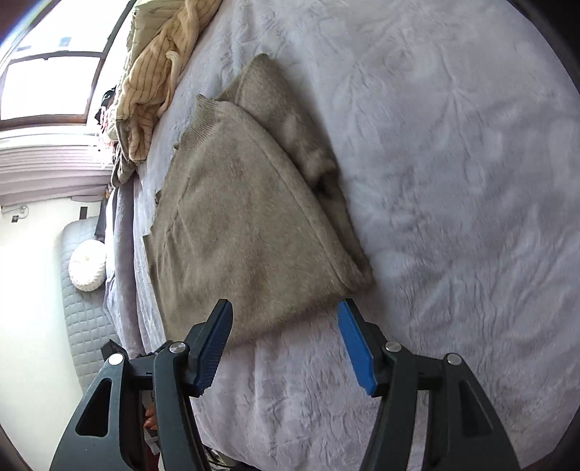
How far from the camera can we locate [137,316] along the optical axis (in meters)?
0.642

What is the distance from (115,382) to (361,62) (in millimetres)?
197

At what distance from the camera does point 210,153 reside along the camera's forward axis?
0.224m

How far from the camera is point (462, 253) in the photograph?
0.076 meters

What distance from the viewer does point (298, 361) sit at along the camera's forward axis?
0.518ft

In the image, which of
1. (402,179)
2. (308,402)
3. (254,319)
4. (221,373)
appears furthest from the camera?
(221,373)

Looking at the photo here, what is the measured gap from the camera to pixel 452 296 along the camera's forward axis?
0.080 meters

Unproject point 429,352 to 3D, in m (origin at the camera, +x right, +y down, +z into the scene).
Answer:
(0.074, 0.054, 0.086)

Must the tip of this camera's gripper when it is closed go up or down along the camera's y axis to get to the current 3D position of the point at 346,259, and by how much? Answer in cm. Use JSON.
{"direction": "up", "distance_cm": 2.9}

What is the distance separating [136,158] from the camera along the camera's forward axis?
0.438 meters

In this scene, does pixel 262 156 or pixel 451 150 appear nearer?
pixel 451 150

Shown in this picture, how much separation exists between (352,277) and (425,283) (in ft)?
0.133

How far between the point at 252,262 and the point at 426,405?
6.56 inches

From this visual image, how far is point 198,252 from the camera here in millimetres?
255

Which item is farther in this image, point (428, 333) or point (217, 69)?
point (217, 69)

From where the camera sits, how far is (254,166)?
17.4 cm

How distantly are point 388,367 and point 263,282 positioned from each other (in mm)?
124

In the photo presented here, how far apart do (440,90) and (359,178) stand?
0.070 metres

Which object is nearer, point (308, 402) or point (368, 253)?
point (368, 253)

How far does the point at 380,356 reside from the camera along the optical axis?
70 millimetres

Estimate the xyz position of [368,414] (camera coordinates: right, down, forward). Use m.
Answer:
(0.056, 0.112, 0.110)

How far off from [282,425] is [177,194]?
323 millimetres

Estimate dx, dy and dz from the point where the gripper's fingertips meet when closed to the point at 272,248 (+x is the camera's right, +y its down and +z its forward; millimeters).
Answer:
(-10, -35, 37)

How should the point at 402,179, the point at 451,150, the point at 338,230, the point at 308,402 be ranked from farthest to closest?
the point at 308,402 → the point at 338,230 → the point at 402,179 → the point at 451,150

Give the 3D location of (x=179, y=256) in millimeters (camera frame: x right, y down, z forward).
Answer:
(-149, 15, 293)

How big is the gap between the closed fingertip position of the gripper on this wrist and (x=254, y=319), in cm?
6.7

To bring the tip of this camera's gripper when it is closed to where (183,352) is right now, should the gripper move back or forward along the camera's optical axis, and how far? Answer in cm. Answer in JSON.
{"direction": "back", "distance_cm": 5.7}
